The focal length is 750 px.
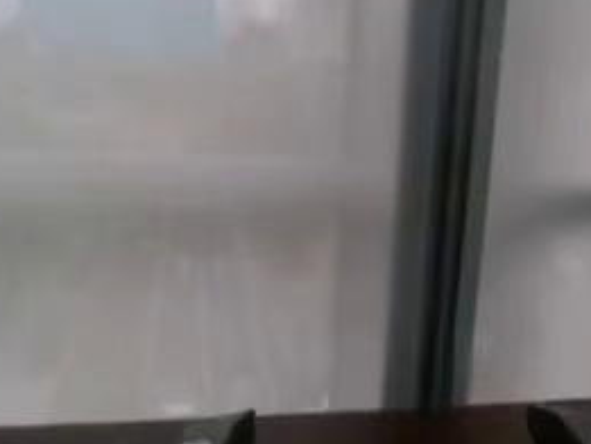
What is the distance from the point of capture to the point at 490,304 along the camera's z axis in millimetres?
613

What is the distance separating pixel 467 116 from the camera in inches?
22.45

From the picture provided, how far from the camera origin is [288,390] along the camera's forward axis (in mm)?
631

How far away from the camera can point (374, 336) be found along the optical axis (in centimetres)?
62.7
